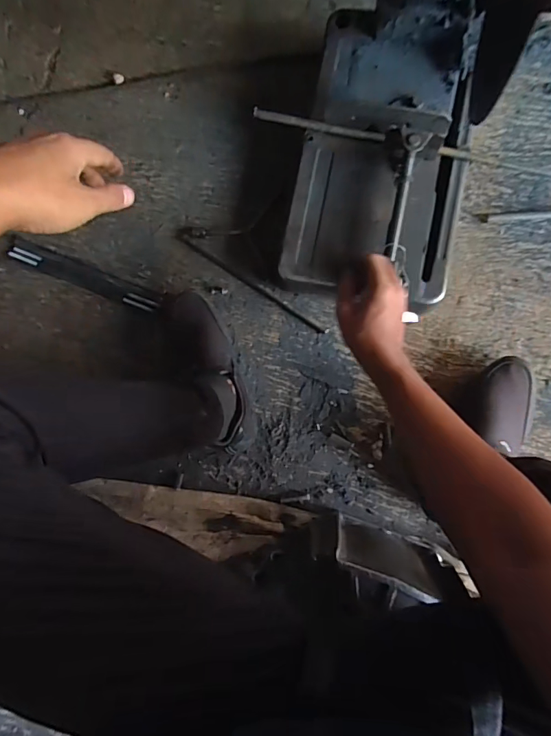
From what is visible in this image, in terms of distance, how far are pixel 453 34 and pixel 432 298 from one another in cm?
37.7

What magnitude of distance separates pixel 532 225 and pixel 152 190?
63.4 centimetres

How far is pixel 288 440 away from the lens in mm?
709

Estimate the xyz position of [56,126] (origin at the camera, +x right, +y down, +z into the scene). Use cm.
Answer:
(-40.6, -44.7, 80.1)

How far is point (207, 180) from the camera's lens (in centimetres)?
74.9

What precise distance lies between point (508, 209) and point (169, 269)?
56.7cm

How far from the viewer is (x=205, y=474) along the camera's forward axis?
0.720m

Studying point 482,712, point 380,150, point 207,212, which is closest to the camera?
point 482,712

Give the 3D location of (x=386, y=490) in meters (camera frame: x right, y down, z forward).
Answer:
(0.176, 0.193, 0.685)

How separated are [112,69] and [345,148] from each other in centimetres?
46.8

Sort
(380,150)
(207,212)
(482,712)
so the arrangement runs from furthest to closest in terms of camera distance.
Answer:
(207,212)
(380,150)
(482,712)

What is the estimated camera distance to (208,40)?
0.773 m

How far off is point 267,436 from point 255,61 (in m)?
0.632

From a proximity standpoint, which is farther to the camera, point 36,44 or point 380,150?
point 36,44

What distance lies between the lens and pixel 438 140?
61.1 cm

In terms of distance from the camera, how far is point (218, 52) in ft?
2.515

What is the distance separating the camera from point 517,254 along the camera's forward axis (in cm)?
68.8

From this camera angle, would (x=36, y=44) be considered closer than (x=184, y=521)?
No

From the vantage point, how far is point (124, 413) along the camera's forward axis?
23.85 inches

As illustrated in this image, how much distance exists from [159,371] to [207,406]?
188 mm

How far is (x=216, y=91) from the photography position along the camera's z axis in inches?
29.60

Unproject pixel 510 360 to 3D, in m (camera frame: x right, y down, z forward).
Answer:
(0.348, -0.012, 0.642)

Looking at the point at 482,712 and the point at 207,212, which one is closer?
the point at 482,712
